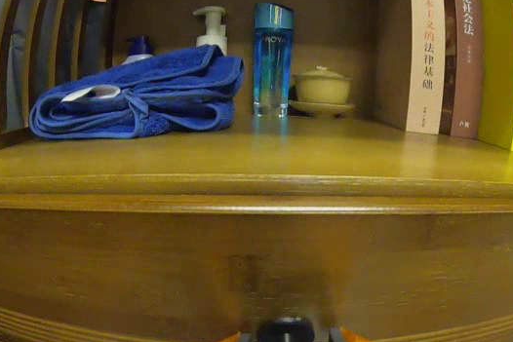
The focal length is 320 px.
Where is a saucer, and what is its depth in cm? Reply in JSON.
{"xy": [320, 108], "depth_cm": 38.5}
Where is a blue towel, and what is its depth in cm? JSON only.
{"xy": [173, 89], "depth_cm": 21.7}
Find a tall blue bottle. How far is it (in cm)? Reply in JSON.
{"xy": [272, 16], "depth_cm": 33.6}
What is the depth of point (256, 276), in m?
0.135
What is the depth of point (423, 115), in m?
0.304
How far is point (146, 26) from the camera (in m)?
0.378
